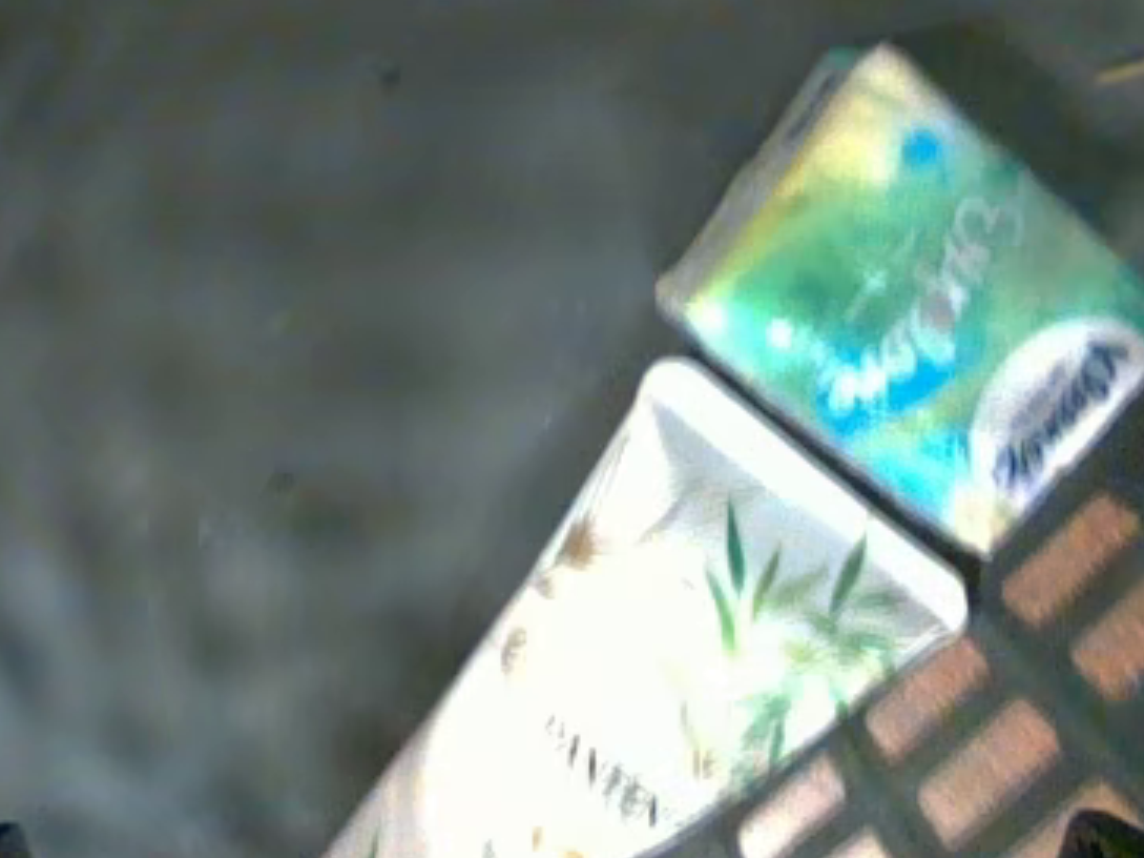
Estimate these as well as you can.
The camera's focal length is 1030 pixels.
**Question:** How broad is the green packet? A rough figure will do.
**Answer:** 5 centimetres

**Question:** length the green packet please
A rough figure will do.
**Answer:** 7 centimetres

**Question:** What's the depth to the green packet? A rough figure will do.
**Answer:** 16 centimetres

